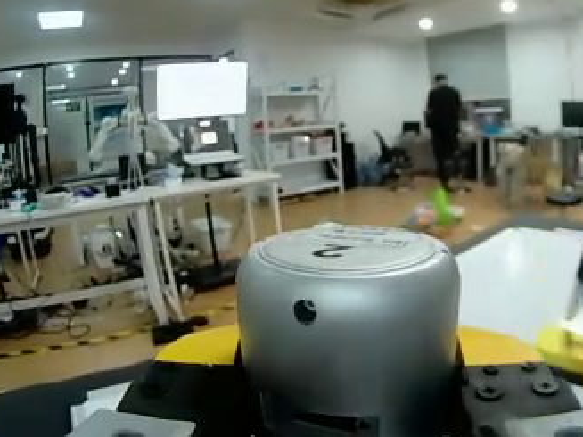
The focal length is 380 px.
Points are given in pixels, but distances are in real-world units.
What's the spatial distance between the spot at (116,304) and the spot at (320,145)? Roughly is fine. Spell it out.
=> three hundred seventy-six centimetres
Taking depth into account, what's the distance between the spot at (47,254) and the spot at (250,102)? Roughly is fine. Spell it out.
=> three hundred thirty centimetres
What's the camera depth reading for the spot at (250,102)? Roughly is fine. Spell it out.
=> five hundred five centimetres
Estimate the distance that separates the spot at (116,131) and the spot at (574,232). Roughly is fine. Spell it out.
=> three hundred eleven centimetres
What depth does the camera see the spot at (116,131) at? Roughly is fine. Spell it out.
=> two hundred eighty-five centimetres
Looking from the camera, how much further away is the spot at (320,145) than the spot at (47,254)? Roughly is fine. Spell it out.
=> one hundred ninety-three centimetres
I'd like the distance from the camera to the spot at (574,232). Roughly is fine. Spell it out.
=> sixty-five centimetres
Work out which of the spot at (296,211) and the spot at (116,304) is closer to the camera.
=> the spot at (116,304)
